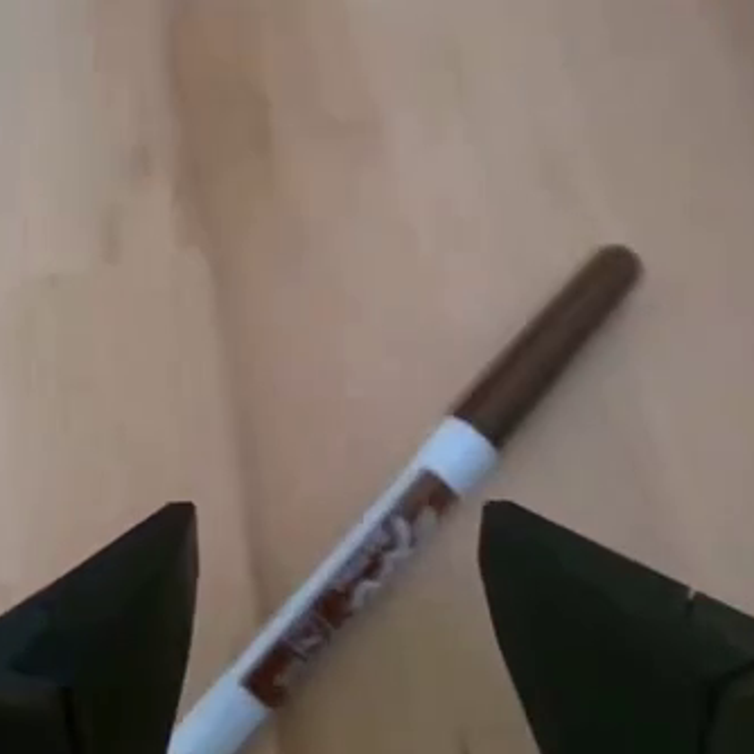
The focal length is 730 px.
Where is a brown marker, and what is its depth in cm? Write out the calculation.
Pixel: (457, 459)
Endpoints: (371, 511), (414, 548)
Span in the image = √((414 - 371)² + (548 - 511)²) = 57 px
Actual span ≈ 1.0 cm
Depth = focal length · actual span / span in the image = 730 · 1.0 / 57 = 12.8 cm
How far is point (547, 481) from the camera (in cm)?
13.5
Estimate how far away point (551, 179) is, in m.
0.156
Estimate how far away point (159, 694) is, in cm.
8.5
